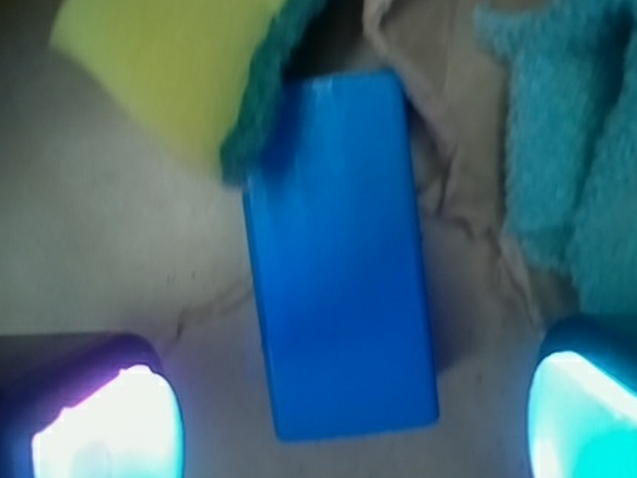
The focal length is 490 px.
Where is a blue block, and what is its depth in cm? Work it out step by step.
Pixel: (329, 191)
Opposite edges: (315, 79), (356, 434)
Size in pixels = √((356 - 315)² + (434 - 79)²) = 357 px
Physical size ≈ 6.2 cm
Depth = focal length · physical size / size in pixels = 490 · 6.2 / 357 = 8.5 cm
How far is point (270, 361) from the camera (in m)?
0.085
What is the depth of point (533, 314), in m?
0.096
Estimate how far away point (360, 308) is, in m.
0.085
